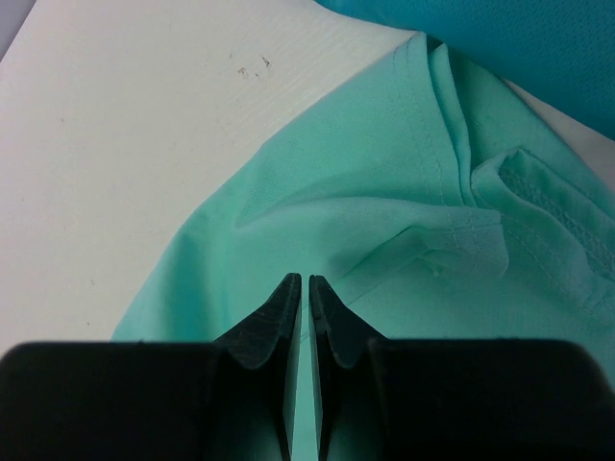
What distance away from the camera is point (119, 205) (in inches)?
10.69

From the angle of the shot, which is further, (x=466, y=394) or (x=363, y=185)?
(x=363, y=185)

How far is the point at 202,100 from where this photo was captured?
0.222 metres

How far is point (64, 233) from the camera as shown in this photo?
12.26 inches

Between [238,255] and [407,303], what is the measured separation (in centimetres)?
10.1

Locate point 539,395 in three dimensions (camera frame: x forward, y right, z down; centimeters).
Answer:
(3.0, 1.9, 1.3)

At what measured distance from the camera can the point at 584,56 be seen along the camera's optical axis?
0.382 feet

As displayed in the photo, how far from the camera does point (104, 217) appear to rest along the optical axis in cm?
28.2

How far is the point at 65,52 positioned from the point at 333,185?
0.810ft

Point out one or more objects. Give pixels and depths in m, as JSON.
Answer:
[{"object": "sleeve", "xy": [317, 202], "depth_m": 0.182}]

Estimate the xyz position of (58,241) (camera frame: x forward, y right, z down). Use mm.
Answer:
(318, -210, 10)

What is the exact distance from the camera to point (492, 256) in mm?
154

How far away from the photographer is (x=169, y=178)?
24.3 cm

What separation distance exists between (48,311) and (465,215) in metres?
0.360

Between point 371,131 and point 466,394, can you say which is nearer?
point 466,394

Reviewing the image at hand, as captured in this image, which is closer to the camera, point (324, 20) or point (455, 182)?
point (455, 182)

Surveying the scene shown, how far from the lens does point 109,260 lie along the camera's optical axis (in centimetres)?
28.6

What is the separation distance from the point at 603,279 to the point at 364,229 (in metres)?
0.090
